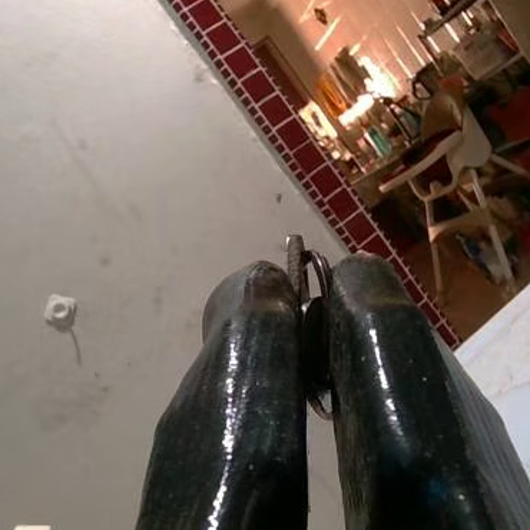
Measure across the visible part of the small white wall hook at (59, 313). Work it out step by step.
Physical size ≈ 5.5 cm
Edge pixels: (56, 330), (64, 296)
Size in pixels = √((64 − 56)² + (330 − 296)²) = 35 px
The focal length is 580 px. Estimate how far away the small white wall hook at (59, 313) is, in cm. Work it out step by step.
Distance from the camera = focal length × physical size ÷ size in pixels = 580 × 5.5 ÷ 35 = 91.1 cm
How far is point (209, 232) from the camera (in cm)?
93.7
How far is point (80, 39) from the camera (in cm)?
92.1
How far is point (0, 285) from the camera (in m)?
0.877
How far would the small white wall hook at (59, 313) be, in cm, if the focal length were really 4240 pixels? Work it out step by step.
Distance from the camera = focal length × physical size ÷ size in pixels = 4240 × 5.5 ÷ 35 = 666.3 cm
